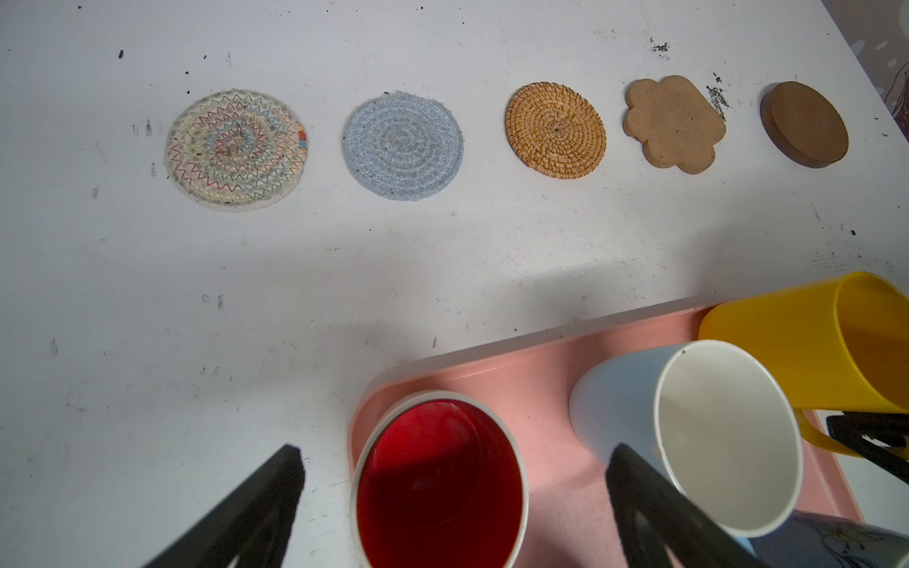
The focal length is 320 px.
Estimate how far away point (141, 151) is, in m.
0.25
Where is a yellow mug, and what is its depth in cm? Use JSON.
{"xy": [825, 332], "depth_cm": 20.1}
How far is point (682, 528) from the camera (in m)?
0.07
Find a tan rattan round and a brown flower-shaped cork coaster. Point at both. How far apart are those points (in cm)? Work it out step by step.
Tan rattan round: pixel (554, 125), depth ~ 32.4 cm
Brown flower-shaped cork coaster: pixel (673, 121), depth ~ 35.2 cm
Gap across the image ~ 14.3 cm
Depth gap = 35.2 - 32.4 = 2.8 cm
Straight-line distance = sqrt(gap across the image**2 + depth gap**2) = sqrt(14.3**2 + 2.8**2) = 14.6 cm
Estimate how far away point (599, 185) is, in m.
0.32
